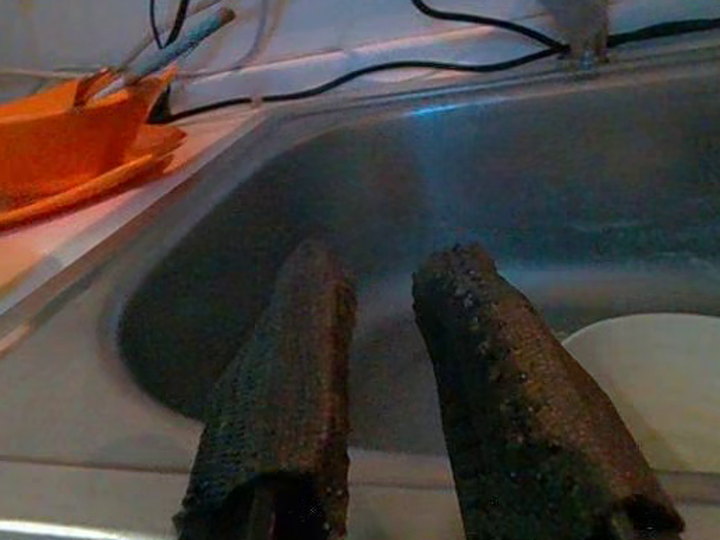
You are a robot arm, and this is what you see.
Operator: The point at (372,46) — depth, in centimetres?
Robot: About 51 cm
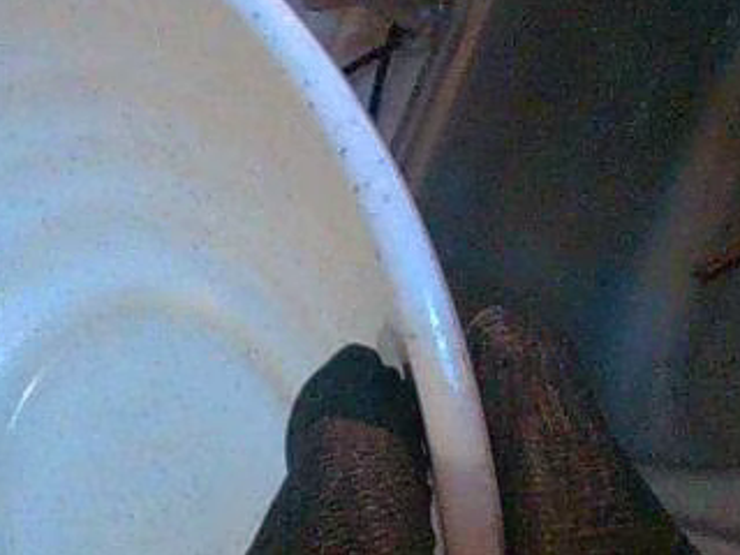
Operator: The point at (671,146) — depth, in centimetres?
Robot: About 55 cm
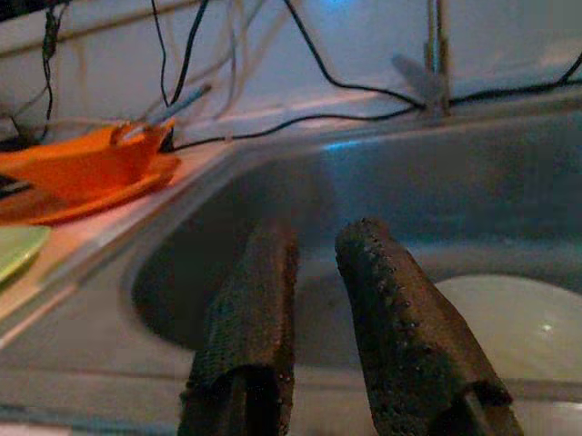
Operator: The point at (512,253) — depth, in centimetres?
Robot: About 43 cm
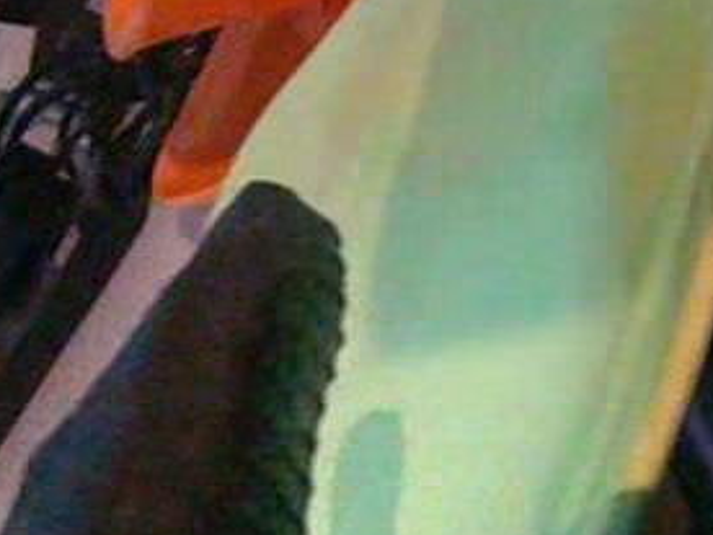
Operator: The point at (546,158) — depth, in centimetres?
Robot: About 16 cm
